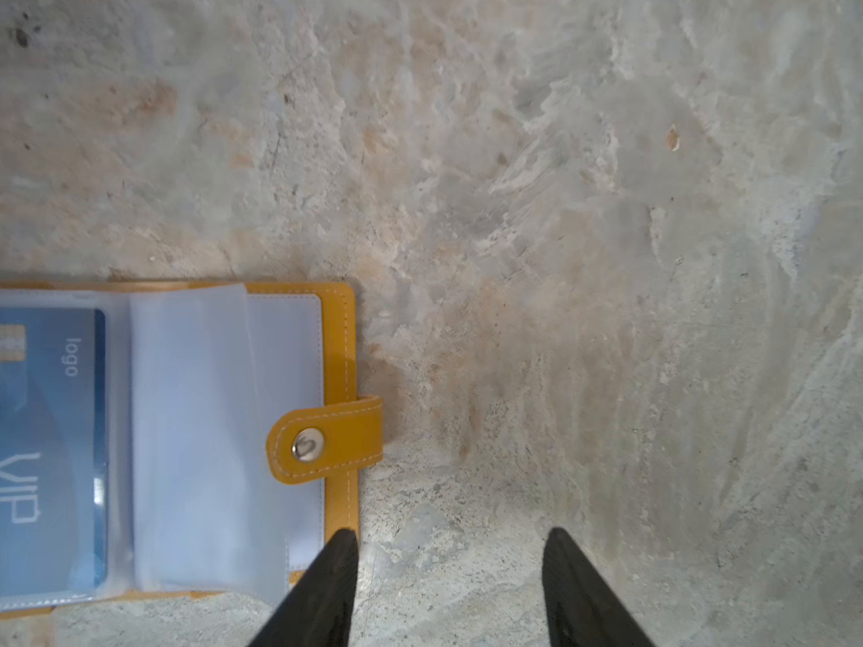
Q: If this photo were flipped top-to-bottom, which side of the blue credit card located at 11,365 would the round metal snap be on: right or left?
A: right
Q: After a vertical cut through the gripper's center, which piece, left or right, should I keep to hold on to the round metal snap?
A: left
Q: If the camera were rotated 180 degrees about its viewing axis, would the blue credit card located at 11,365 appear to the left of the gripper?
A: no
